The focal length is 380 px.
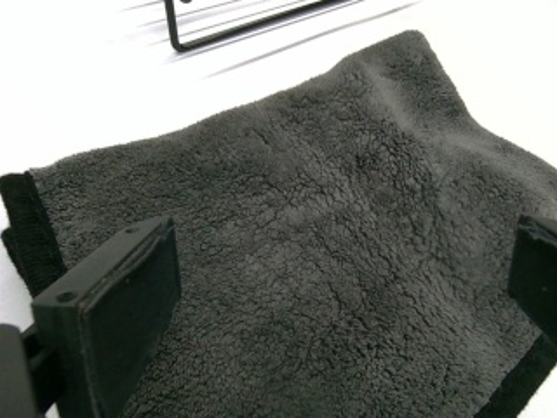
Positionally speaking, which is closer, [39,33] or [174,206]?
[174,206]

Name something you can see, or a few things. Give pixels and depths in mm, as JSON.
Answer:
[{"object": "fuzzy towel", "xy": [328, 262], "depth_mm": 128}]

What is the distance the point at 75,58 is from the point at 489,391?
0.234 metres

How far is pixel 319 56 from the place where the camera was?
0.231 m

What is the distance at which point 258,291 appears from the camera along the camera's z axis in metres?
0.121

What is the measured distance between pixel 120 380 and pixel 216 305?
5.2 centimetres

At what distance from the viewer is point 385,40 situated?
0.620ft

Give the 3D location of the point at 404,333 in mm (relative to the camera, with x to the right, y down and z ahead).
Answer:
(38, 38, 112)

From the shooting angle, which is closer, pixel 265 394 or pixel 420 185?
pixel 265 394

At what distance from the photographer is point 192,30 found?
0.754 ft

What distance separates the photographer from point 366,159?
0.159 meters

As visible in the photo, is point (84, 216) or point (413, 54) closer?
point (84, 216)

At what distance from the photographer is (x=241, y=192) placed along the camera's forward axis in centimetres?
14.8

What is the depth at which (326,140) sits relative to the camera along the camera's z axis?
16.2cm

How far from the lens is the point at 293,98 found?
169 mm

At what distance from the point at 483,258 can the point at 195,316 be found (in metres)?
0.101

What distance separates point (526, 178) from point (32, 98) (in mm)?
229

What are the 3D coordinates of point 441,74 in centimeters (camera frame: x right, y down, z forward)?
(8.1, -6.7, 18.2)
